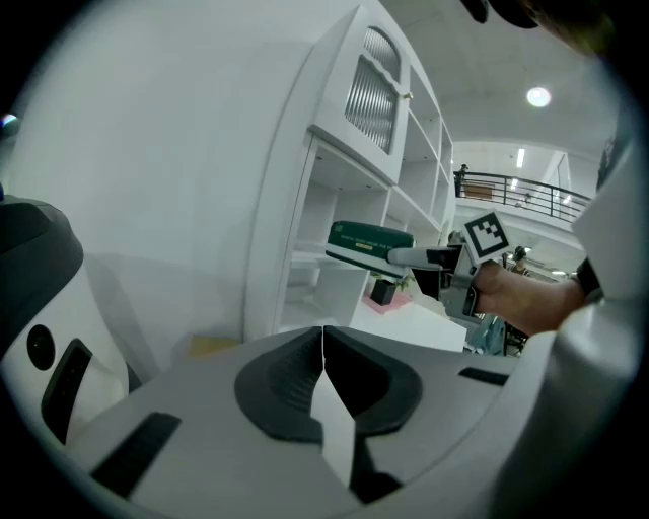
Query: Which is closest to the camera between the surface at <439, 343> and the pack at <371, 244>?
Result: The pack at <371, 244>
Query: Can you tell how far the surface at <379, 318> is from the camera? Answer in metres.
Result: 0.652 m
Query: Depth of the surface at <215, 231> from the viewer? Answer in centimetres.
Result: 39.4 cm
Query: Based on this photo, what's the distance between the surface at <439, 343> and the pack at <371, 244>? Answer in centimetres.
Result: 62.3 cm
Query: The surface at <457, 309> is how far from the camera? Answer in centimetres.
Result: 17.6 cm
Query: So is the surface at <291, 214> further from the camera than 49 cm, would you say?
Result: No
